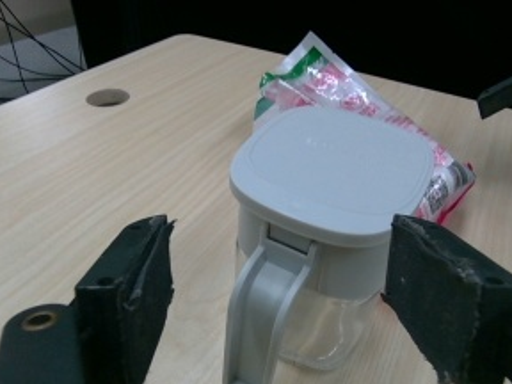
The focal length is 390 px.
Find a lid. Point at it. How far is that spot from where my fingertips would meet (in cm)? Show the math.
Where the fingertips would meet: at (282, 239), depth ≈ 11.4 cm
Lid: at (331, 169), depth ≈ 15.4 cm
Forward = object depth - fingertip depth = 15.4 - 11.4 = 4.0 cm
Right of the fingertips ≈ 2.3 cm
Down from the fingertips ≈ -2.5 cm
Straight-line distance = √(forward² + right² + down²) = √(4.0² + 2.3² + (-2.5)²) = 5.2 cm
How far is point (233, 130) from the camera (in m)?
0.403
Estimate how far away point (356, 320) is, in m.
0.189
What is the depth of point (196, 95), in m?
0.464
